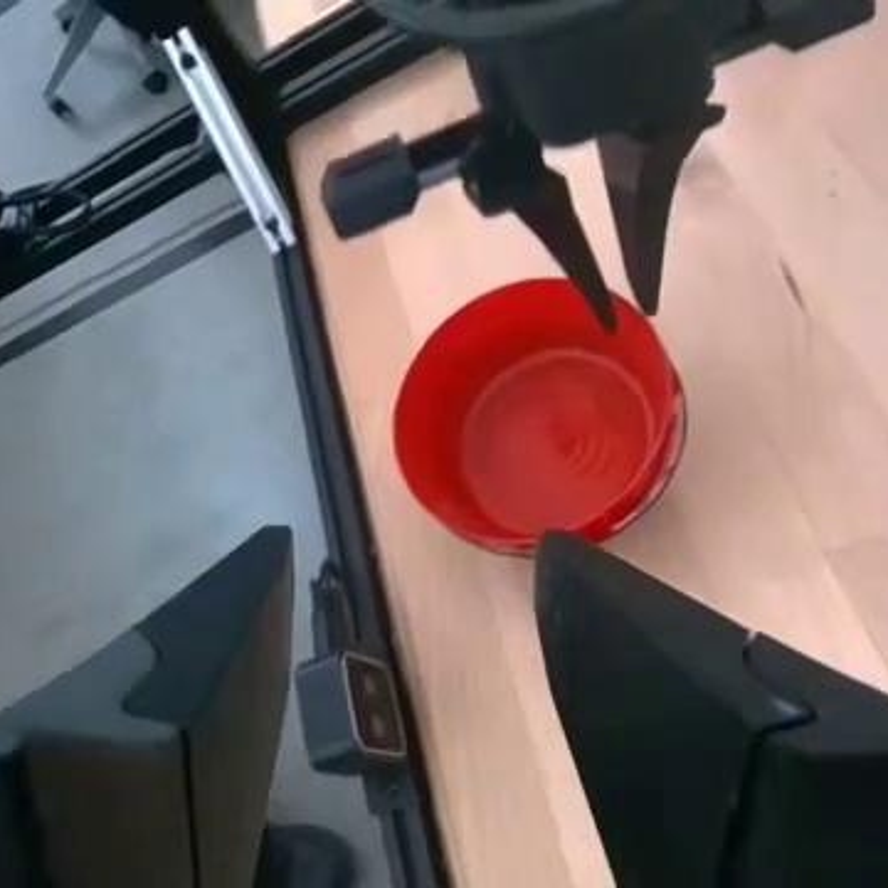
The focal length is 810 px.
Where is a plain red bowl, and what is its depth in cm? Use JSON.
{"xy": [541, 420], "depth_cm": 38.4}
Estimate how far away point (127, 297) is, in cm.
212.2
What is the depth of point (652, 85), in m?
0.23
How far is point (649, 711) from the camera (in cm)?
7.7
